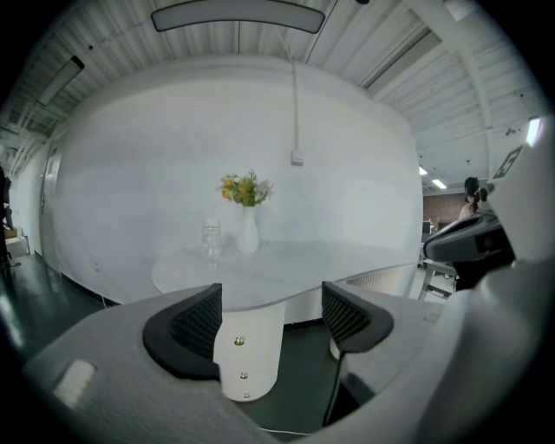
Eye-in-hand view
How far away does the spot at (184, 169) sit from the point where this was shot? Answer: The spot at (184, 169) sits about 750mm away.
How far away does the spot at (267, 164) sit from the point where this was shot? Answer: The spot at (267, 164) sits about 857mm away.
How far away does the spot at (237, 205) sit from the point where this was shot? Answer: The spot at (237, 205) sits about 827mm away.
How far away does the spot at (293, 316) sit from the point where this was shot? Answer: The spot at (293, 316) sits about 927mm away.
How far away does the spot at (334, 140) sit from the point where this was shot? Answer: The spot at (334, 140) sits about 954mm away.
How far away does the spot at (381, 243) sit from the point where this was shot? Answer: The spot at (381, 243) sits about 1078mm away.
